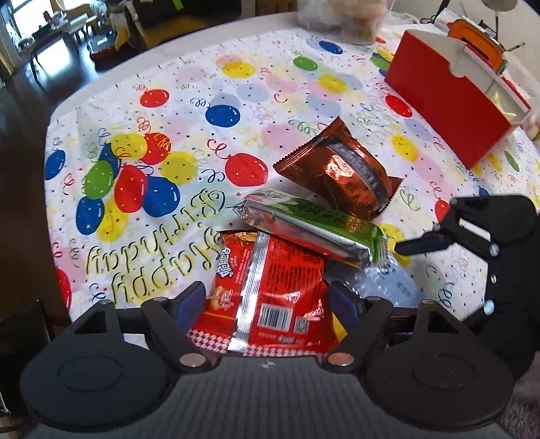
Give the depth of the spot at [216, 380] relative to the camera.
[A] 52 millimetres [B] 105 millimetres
[A]
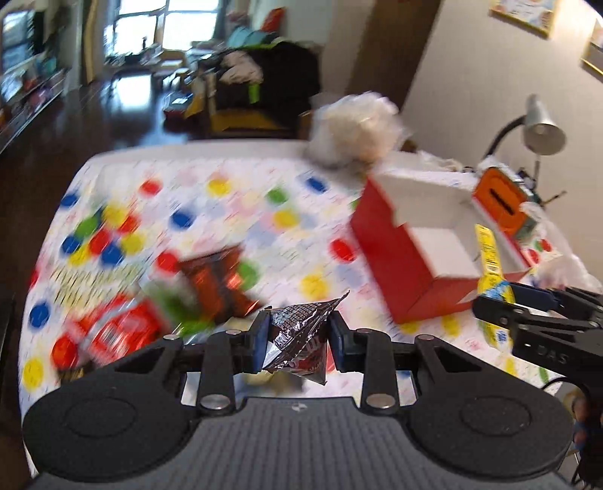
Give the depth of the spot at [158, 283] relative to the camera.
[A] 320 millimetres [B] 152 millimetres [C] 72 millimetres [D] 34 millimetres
[A]
